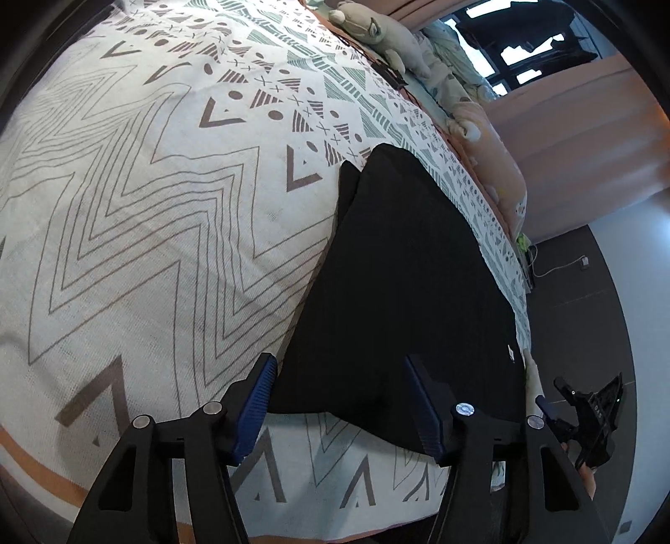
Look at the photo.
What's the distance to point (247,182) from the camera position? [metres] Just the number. 0.148
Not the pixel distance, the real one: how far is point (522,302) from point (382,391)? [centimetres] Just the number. 93.4
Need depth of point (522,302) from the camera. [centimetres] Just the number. 79.8
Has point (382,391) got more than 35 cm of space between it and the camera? No
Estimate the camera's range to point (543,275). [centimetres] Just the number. 159.1
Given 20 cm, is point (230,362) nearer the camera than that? Yes
